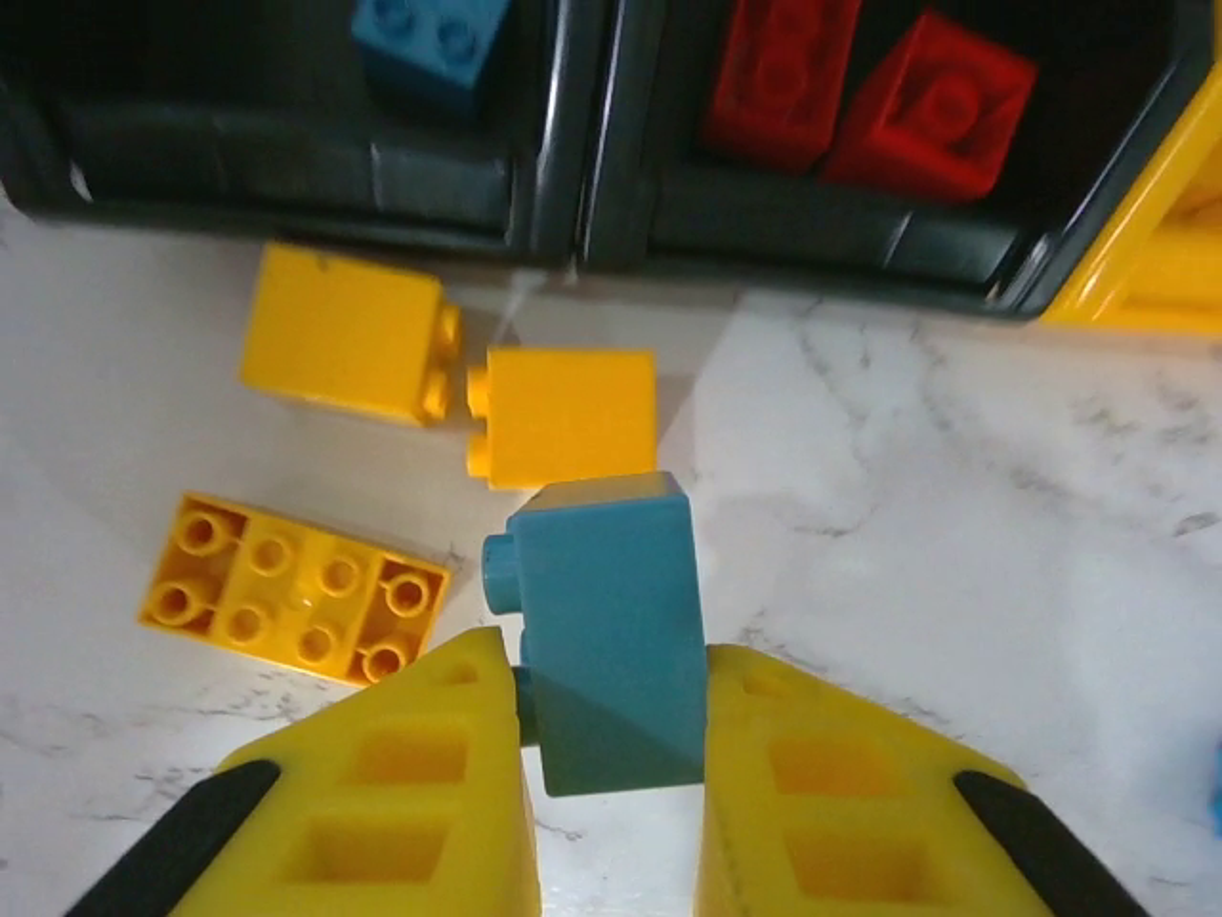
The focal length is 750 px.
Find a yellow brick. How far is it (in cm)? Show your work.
Pixel: (354, 335)
Edges: (253, 313), (453, 357)
Size in pixels = √((453 - 253)² + (357 - 313)²) = 205 px
Actual size ≈ 4.4 cm
Distance = focal length × actual size / size in pixels = 750 × 4.4 / 205 = 16.1 cm
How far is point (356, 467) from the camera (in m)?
0.19
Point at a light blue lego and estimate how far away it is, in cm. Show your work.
Pixel: (596, 558)
Edges: (523, 644), (702, 624)
Size in pixels = √((702 - 523)² + (644 - 624)²) = 180 px
Actual size ≈ 1.9 cm
Distance = focal length × actual size / size in pixels = 750 × 1.9 / 180 = 7.9 cm
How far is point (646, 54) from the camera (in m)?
0.14
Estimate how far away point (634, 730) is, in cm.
8.2
